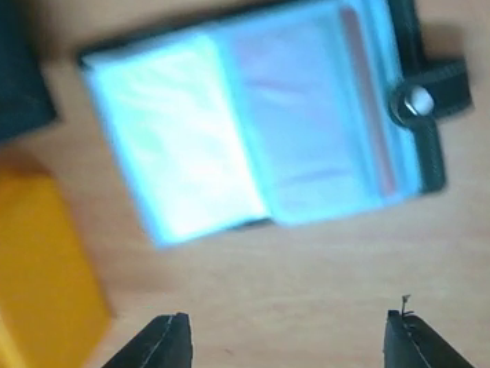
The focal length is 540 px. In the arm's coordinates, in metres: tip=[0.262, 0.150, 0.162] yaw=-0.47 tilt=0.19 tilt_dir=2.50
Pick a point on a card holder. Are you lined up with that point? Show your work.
Card holder: at (267, 120)
Going straight down, the gripper lands at: (354, 89)
Error right in the image: about -0.037 m
Error up in the image: about -0.015 m
Image right, in the arm's axes = (cos(yaw), sin(yaw)) = (cos(-0.47), sin(-0.47)) = (0.892, -0.453)
Image up, in the arm's axes = (-sin(yaw), cos(yaw)) = (0.453, 0.892)
Move = error right * image right + error up * image up = -0.037 * (0.892, -0.453) + (-0.015) * (0.453, 0.892) = (-0.040, 0.003) m
Goal = tip + move = (0.262, 0.150) + (-0.040, 0.003) = (0.222, 0.153) m
Length of the move = sqrt((-0.040)^2 + 0.003^2) = 0.040 m
Lined up (within 0.02 m)? 0.040 >= 0.02, so no
